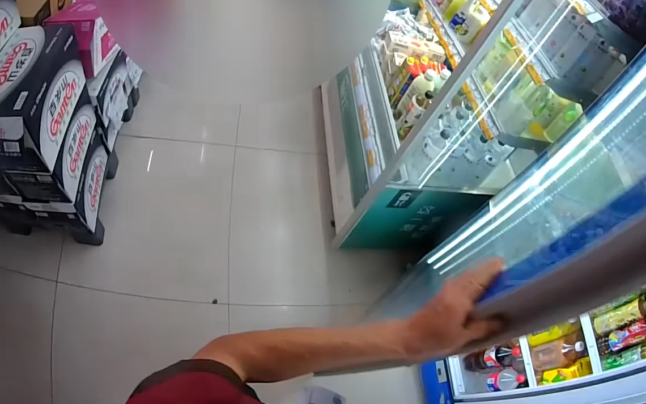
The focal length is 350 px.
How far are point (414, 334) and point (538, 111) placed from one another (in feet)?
2.572

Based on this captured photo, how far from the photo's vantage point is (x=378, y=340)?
1.232 feet

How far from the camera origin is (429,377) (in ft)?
4.063

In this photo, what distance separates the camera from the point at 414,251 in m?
1.480

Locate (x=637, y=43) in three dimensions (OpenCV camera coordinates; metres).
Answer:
(0.832, -0.406, 0.562)

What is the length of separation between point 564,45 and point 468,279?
2.420ft

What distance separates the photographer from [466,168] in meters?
1.072

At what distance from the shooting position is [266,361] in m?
0.372

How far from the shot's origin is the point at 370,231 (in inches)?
51.29

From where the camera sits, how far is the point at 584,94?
30.13 inches

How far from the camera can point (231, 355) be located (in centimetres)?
36.0

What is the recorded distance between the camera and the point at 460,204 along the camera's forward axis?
1.224m

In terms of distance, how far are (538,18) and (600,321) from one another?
88.7 cm

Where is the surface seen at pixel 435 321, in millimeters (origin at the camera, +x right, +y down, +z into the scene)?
(122, 137, 359)

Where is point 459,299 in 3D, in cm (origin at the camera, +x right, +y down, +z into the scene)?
(15.0, 11.3, 35.8)

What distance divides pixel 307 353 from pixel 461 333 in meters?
0.176
